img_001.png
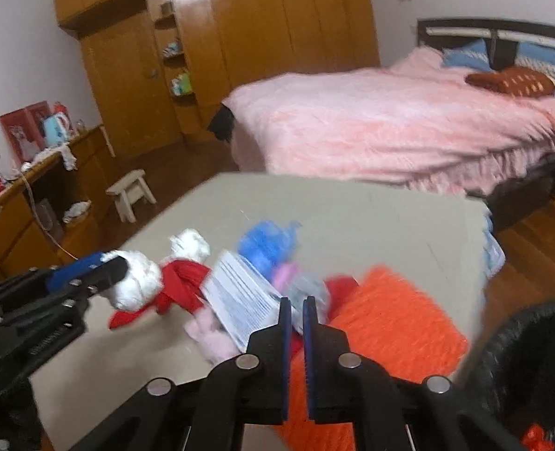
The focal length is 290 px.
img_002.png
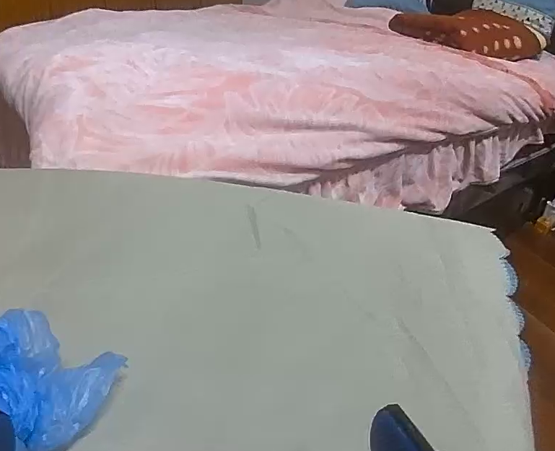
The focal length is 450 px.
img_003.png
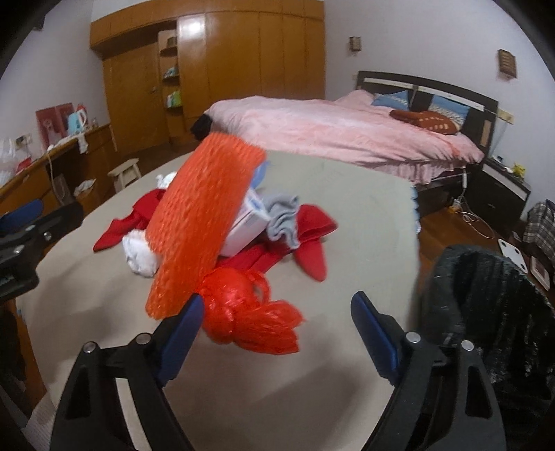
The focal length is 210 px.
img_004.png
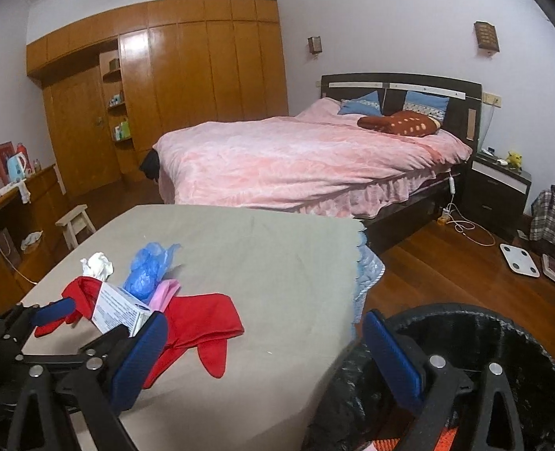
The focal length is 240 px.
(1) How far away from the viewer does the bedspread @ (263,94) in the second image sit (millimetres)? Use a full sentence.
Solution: The camera sees the bedspread @ (263,94) in the second image at a depth of 617 mm.
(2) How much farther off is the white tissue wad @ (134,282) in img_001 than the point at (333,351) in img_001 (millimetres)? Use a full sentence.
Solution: The white tissue wad @ (134,282) in img_001 sits deeper in the scene than the point at (333,351) in img_001, by 98 mm.
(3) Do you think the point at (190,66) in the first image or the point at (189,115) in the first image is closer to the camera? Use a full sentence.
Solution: For the point at (190,66) in the first image versus the point at (189,115) in the first image, closer to the camera is the point at (190,66) in the first image.
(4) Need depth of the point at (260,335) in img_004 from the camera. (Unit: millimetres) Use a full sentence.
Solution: The point at (260,335) in img_004 lies at roughly 231 mm from the camera.
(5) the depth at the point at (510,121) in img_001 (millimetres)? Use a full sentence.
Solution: The point at (510,121) in img_001 has a depth from the camera of 730 mm.
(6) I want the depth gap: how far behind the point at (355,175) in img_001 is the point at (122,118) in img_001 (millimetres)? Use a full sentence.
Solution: The difference in camera distance, the point at (122,118) in img_001 minus the point at (355,175) in img_001, is 2461 mm.
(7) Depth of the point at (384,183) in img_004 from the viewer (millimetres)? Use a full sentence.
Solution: Along the camera's viewing axis, the point at (384,183) in img_004 is 944 mm out.
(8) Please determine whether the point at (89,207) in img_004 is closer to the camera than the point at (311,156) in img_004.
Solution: No.
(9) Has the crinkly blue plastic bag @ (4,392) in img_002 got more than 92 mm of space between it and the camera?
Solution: Yes.
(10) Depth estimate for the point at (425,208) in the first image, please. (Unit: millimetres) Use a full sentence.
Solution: The camera is separated from the point at (425,208) in the first image by 394 mm.
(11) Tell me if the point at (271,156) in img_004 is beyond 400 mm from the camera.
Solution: Yes.
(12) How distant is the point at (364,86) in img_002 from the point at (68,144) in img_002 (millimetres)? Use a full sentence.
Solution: Between the point at (68,144) in img_002 and the point at (364,86) in img_002, the distance is 485 mm.
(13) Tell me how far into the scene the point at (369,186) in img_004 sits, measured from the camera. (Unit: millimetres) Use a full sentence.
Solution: Along the camera's viewing axis, the point at (369,186) in img_004 is 895 mm out.
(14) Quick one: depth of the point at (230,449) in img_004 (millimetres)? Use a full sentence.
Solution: The camera is separated from the point at (230,449) in img_004 by 125 mm.
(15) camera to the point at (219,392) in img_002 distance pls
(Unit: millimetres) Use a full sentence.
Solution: The point at (219,392) in img_002 sits 189 mm from the camera.
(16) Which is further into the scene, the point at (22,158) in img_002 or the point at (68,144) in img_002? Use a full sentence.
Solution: Out of the point at (22,158) in img_002 and the point at (68,144) in img_002, the one further from the camera is the point at (22,158) in img_002.
